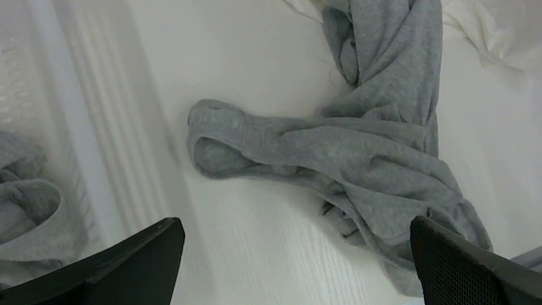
**Question:** Which side of the grey knit garment at pixel x=367, y=155 is the white basket at pixel x=21, y=82 on in the image, left or right?
**Answer:** Left.

**Question:** In the image, should the white basket at pixel x=21, y=82 move up or down to reach the grey knit garment at pixel x=367, y=155?
**Answer:** Down.

**Question:** i'm wondering: would 400 mm forward leave the fingertips short of the grey knit garment at pixel x=367, y=155? Write 1 for yes and 0 for no.
**Answer:** 0

